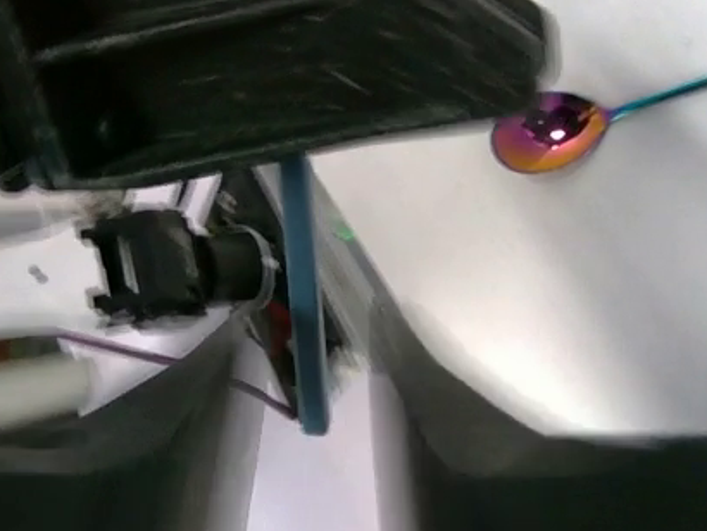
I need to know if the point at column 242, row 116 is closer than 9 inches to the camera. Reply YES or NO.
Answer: YES
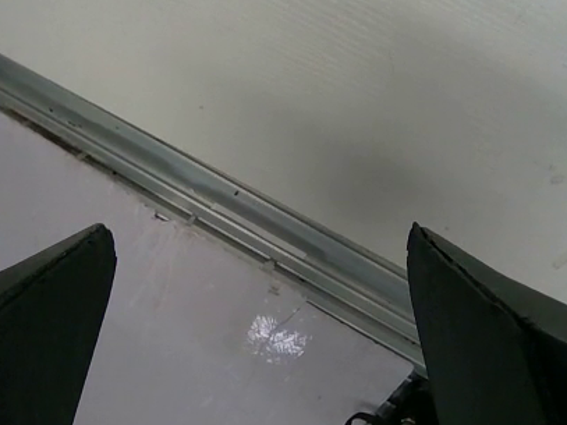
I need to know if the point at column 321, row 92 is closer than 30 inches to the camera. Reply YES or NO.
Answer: YES
